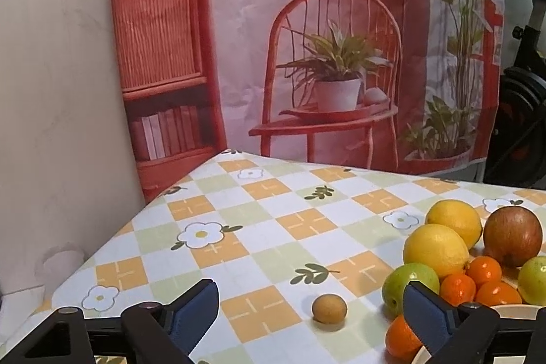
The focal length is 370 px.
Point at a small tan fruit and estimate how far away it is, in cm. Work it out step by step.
Pixel: (330, 308)
Edges: (312, 303), (346, 316)
Apparent span = √((346 - 312)² + (316 - 303)²) = 36 px
Actual span ≈ 3.0 cm
Depth = focal length · actual span / apparent span = 370 · 3.0 / 36 = 30.8 cm
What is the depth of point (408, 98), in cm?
107.4
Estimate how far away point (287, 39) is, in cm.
82.6
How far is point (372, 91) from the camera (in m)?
1.000
